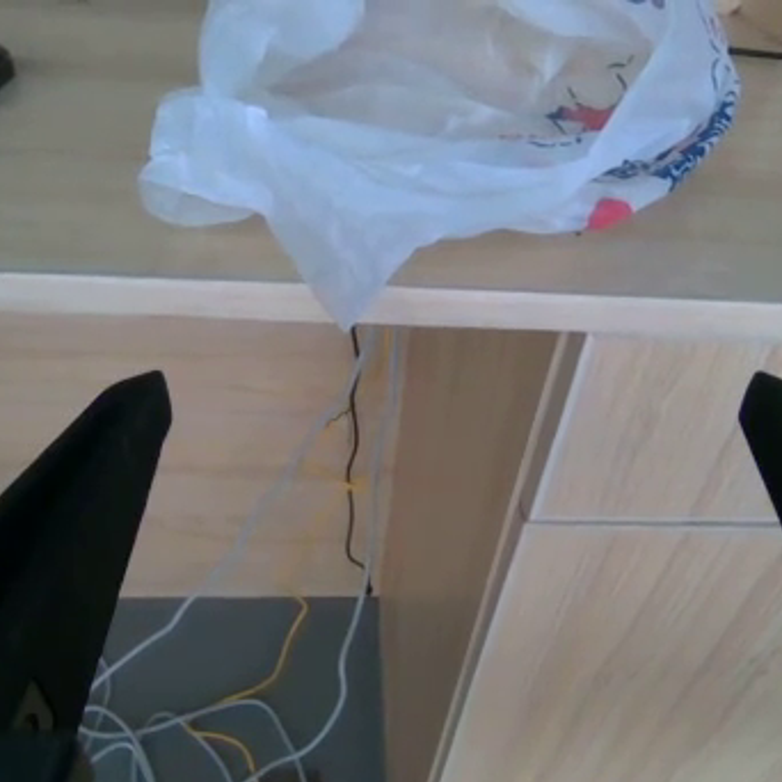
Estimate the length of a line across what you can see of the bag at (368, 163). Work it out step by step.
Actual size: about 22.0 cm
Edge pixels: (149, 163), (698, 163)
Apparent size = 698 - 149 = 549 px
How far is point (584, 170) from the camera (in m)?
0.27
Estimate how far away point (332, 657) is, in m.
1.12
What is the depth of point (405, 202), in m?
0.24
